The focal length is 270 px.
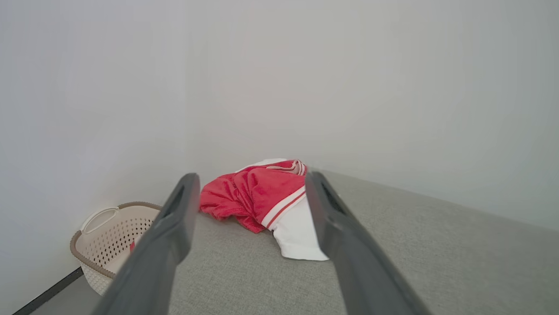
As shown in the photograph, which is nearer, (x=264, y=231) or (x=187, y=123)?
(x=264, y=231)

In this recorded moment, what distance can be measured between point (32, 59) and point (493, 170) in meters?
1.007

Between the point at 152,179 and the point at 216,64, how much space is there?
42.2 centimetres

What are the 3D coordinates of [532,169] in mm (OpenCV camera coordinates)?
(562, 26, 626)

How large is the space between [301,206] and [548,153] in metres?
0.605

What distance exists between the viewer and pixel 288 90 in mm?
732

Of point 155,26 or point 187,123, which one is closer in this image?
point 155,26

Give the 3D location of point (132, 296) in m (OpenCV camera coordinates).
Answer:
(-0.033, 0.031, 0.057)

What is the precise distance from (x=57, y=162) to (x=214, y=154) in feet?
1.482

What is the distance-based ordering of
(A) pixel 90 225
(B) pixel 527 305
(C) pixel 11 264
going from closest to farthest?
(B) pixel 527 305 < (C) pixel 11 264 < (A) pixel 90 225

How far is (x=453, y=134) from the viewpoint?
2.124 feet

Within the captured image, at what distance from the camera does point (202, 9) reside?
72.4cm

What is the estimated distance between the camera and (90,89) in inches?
22.08

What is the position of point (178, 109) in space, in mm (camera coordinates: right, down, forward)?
(-344, -164, 872)

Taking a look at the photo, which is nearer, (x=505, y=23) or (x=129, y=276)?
(x=129, y=276)

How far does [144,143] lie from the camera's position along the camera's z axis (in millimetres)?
764

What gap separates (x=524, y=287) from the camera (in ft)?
1.074

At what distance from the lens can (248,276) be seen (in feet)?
1.018

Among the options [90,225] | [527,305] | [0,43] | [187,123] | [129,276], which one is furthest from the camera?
[187,123]

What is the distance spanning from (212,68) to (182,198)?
0.778 meters

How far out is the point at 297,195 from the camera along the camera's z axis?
14.91 inches

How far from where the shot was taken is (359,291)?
6.8 centimetres

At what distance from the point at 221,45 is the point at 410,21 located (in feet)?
1.589
